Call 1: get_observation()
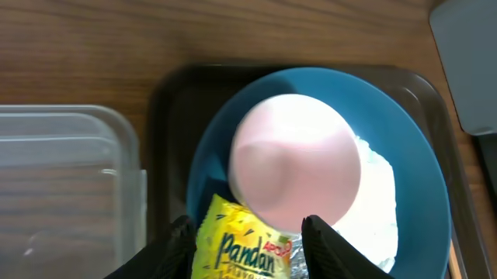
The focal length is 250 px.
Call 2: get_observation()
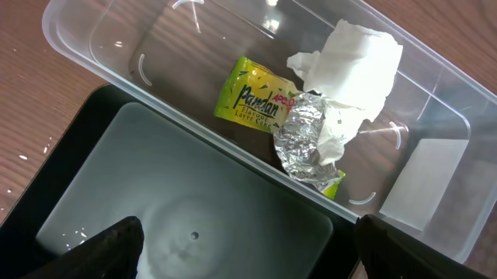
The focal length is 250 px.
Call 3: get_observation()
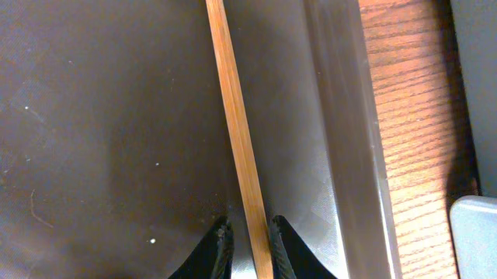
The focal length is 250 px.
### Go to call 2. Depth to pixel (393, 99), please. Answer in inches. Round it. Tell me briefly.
11in.

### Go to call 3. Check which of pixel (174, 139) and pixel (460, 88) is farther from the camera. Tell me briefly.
That's pixel (460, 88).

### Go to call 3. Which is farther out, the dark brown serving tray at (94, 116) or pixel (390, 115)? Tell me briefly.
Pixel (390, 115), it's more distant.

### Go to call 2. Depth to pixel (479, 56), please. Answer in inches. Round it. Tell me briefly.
Somewhere near 12in.

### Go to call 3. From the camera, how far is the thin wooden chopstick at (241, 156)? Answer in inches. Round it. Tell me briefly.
4in from the camera.

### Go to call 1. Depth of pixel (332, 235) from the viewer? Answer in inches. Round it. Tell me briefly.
About 3in from the camera.

